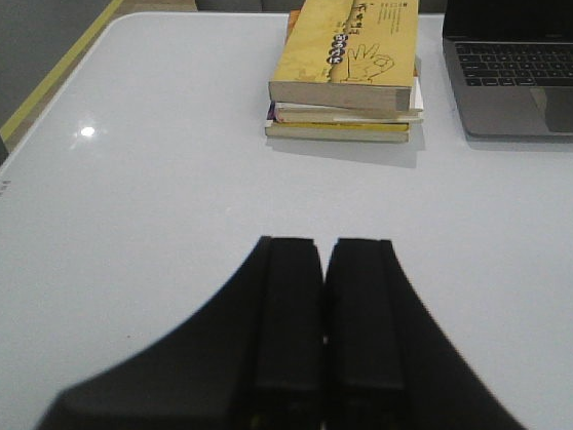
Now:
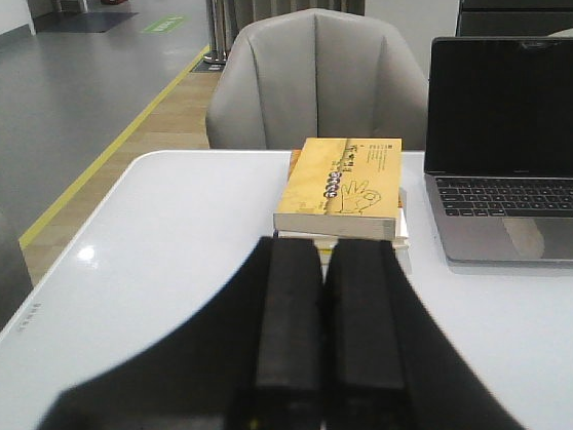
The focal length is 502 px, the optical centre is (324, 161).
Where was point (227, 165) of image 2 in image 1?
[216, 29]
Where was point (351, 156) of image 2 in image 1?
[359, 16]
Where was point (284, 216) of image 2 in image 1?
[282, 84]
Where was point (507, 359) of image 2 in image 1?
[531, 242]
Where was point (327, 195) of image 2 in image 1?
[330, 61]
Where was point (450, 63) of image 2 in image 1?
out of view
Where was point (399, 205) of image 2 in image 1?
[415, 74]
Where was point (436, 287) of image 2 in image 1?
[453, 165]
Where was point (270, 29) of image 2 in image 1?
out of view
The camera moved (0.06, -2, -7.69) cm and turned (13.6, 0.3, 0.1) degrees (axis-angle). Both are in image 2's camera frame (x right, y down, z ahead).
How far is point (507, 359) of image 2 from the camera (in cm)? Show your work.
In image 1: (531, 242)
Lens distortion: small
With the camera's turn undone = (531, 242) rotated by (-13.6, -0.3, -0.1) degrees = (543, 371)
Shift in x = 543 − 507 = 36 px
Pixels from centre = 543 − 324 = 219 px
Depth = (focal length × move right − pixels from centre × move ahead) / shift = (502 × 0.06 − 219 × (-7.69)) / 36 = (30.12 − (-1684.11)) / 36 = 1714.23 / 36 = 47.6 cm
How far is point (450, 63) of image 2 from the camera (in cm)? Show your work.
In image 1: out of view, so can't triangulate
Depth ≈ 72.3 cm
